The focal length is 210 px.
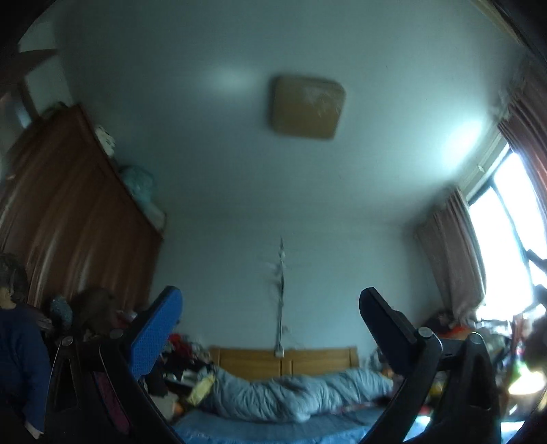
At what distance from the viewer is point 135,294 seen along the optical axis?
164.2 centimetres

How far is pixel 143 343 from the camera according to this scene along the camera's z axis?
65 millimetres

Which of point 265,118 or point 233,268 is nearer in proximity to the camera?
point 265,118

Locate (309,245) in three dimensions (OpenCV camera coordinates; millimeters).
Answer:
(450, 208, 2420)

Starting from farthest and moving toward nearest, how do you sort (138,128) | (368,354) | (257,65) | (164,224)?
(164,224) > (368,354) > (138,128) > (257,65)

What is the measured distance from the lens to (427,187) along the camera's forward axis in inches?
69.41

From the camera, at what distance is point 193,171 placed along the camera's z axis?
1.77m

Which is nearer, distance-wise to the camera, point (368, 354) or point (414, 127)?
point (414, 127)

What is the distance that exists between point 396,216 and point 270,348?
2.10 meters

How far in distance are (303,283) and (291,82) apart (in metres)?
1.90

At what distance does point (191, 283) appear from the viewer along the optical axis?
7.058 feet

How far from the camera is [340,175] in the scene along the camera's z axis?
177.4cm

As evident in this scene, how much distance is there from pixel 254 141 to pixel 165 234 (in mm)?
1664

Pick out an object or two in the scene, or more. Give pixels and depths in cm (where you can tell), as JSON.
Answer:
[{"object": "square ceiling lamp", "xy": [307, 107], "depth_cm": 118.9}, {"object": "wooden headboard", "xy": [284, 361], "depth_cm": 178.4}, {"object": "blue bed", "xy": [273, 428]}, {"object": "rolled grey duvet", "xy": [293, 392], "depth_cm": 121.2}, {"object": "brown wardrobe", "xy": [71, 235]}]

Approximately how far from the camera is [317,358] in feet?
5.90

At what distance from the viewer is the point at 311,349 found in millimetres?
1860

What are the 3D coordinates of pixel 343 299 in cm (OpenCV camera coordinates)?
(79.8, 79.4, 213.0)

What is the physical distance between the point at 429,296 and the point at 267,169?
2.52 m
